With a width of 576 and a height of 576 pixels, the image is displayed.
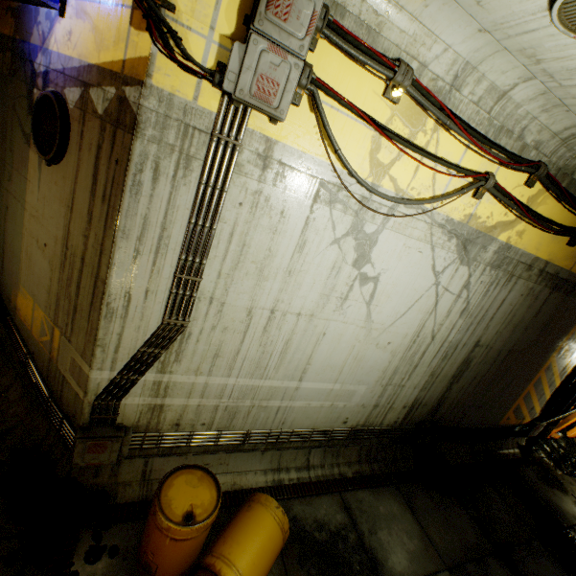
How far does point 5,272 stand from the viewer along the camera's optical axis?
5221 mm

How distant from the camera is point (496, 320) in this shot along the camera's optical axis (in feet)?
20.5

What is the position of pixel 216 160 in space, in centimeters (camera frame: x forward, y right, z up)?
(322, -75, 135)

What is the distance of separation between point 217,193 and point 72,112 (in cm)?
195

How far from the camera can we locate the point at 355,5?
117 inches

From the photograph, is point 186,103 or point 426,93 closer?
point 186,103

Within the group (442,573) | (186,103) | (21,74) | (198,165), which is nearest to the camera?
(186,103)

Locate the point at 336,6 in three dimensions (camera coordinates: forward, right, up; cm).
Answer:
(295, 48, 278)

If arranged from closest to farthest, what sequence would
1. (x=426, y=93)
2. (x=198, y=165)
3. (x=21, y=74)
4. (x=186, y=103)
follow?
(x=186, y=103)
(x=198, y=165)
(x=426, y=93)
(x=21, y=74)

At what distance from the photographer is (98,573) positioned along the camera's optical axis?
12.7 ft

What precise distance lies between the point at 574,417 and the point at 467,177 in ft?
37.3

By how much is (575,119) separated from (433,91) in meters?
2.20

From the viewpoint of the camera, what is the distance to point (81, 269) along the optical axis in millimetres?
3785

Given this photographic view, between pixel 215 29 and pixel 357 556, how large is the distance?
7.32 metres

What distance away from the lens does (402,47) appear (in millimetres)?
3293

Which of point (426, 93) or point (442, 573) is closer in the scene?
point (426, 93)

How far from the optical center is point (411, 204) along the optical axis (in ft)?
13.5

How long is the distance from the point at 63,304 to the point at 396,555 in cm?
660

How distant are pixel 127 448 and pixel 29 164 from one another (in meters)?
4.19

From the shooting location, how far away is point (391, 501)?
20.4ft

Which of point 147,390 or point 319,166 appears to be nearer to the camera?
point 319,166

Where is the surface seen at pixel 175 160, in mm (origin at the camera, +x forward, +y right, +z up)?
(3140, -1144, 1308)

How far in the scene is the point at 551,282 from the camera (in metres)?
6.26
